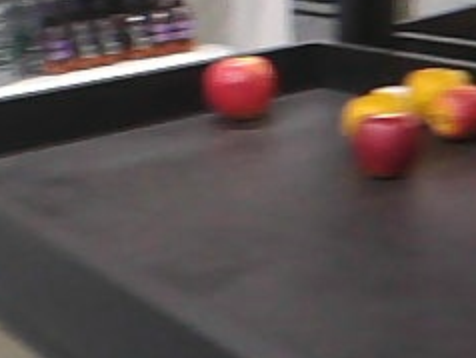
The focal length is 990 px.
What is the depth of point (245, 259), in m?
0.913
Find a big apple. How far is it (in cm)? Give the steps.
Location: (241, 85)
Edge pixels: (203, 89), (277, 89)
Size in pixels = 277 - 203 = 74 px
Real size ~ 10.4 cm
Depth = focal length * real size / size in pixels = 990 * 10.4 / 74 = 139.1 cm
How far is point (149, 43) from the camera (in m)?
3.213
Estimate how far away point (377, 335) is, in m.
0.750
